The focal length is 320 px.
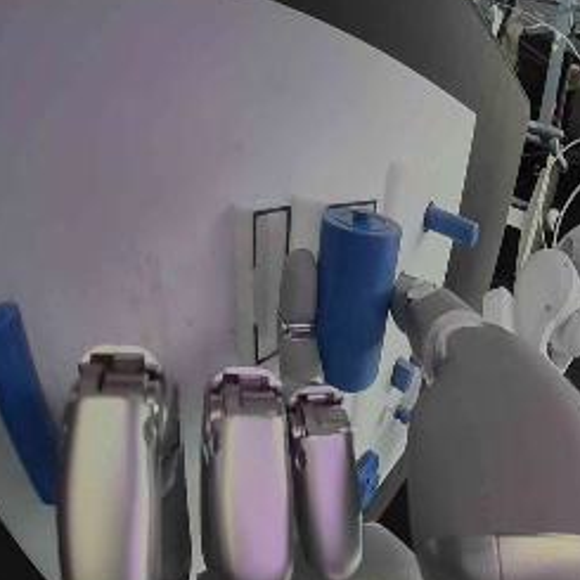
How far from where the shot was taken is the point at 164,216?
0.107 m

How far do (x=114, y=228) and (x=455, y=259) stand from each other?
35.2 cm

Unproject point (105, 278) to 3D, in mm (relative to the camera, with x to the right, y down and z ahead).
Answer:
(-61, -5, 97)

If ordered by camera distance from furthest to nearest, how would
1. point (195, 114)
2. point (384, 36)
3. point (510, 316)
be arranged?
point (510, 316), point (384, 36), point (195, 114)

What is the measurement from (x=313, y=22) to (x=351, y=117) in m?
0.045

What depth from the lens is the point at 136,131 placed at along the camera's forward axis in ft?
0.306

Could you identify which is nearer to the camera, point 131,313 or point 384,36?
point 131,313

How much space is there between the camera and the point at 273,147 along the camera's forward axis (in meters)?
0.131

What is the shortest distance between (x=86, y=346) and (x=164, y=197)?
0.155 feet

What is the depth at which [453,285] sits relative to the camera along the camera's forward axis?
14.33 inches

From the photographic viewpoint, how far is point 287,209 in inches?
5.14

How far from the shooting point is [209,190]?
0.384 ft

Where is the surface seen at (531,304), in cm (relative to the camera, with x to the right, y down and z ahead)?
(25.1, 0.5, 27.0)

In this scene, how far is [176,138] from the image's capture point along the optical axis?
10.3cm

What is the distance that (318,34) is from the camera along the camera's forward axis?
0.427ft

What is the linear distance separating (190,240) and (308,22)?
0.090 meters

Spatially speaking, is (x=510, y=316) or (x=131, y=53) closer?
(x=131, y=53)

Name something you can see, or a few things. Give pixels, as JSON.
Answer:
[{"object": "loose blue peg", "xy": [13, 398]}, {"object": "blue cylindrical block", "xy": [353, 297]}]
